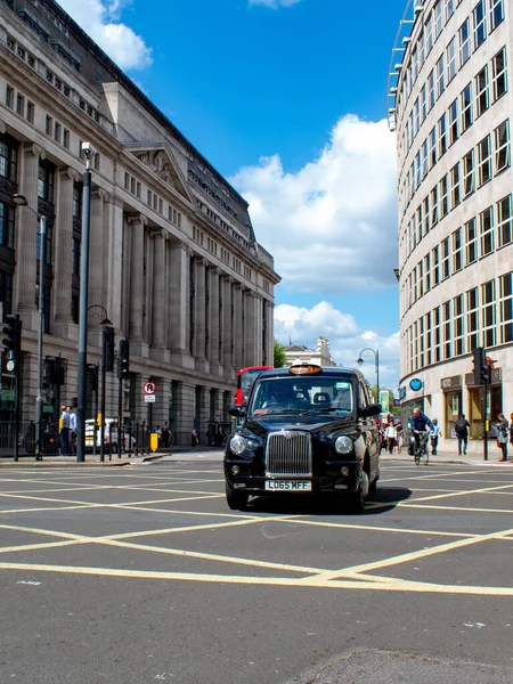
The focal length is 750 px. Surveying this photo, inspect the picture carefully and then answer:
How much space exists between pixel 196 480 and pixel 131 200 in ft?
141

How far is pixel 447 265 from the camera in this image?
131 feet

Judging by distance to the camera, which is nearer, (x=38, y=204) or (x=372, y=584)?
(x=372, y=584)

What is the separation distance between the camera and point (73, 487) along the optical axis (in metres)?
14.2

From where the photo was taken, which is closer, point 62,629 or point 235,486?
point 62,629

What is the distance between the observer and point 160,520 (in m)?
9.23

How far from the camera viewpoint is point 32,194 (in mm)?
43000

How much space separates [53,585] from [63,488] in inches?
346

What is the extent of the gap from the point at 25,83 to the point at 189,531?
39302mm

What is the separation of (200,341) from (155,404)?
13.4 metres

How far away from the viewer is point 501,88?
33125 mm

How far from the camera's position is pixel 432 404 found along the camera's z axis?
41656 millimetres

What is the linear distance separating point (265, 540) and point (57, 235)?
41.8 meters

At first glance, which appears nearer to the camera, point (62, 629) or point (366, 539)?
point (62, 629)

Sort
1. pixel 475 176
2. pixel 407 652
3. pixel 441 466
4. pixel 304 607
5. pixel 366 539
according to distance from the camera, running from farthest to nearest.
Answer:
pixel 475 176
pixel 441 466
pixel 366 539
pixel 304 607
pixel 407 652

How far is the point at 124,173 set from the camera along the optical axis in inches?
2186

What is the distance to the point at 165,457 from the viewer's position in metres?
32.2

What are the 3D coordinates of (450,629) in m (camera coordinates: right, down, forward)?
(1.14, 1.69, 4.43)

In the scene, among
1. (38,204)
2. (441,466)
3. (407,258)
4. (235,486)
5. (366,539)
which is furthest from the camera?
(407,258)

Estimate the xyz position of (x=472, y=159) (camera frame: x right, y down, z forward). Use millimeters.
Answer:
(10348, -8765, 36062)

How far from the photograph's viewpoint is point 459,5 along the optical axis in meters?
38.1

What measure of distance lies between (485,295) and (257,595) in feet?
102

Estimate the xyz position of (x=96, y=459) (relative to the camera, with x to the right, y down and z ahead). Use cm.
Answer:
(-554, 408, 2605)
